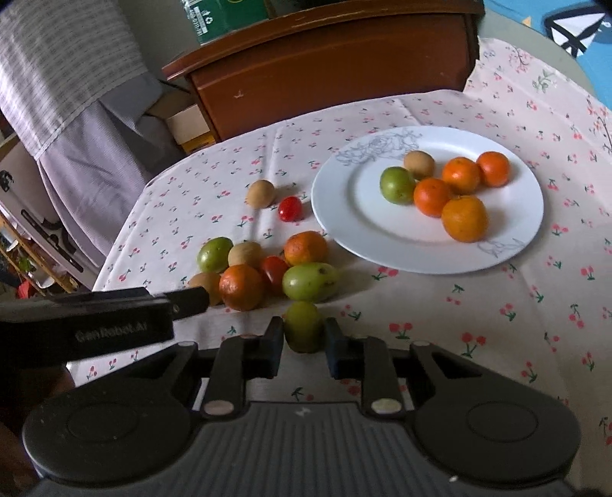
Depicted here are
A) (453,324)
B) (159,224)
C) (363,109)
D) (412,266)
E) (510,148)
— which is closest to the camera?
(453,324)

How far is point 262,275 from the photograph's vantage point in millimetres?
200

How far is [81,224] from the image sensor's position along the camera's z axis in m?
0.521

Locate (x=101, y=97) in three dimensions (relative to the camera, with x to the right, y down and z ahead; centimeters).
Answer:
(-41.6, -33.1, 41.0)

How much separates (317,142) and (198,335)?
0.261 metres

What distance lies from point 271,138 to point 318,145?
90 millimetres

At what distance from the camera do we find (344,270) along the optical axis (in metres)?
0.197

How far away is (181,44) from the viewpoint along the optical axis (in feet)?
1.945

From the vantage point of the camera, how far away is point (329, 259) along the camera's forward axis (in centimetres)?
20.8

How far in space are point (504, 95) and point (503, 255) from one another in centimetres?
28.0

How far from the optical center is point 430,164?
0.706 ft

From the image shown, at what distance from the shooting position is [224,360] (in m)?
0.078

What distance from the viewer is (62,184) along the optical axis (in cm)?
46.4

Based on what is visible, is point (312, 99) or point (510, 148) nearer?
point (510, 148)

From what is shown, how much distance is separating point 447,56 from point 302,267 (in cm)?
39.4

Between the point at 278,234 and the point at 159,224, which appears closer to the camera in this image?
the point at 278,234

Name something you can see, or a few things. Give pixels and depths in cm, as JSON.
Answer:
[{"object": "small green fruit", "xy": [303, 325], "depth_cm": 13.6}, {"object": "white plate", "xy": [344, 214], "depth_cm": 21.9}, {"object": "brown fruit", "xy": [419, 163], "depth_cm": 21.7}]

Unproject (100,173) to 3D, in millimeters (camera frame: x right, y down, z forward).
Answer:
(-445, -185, 493)
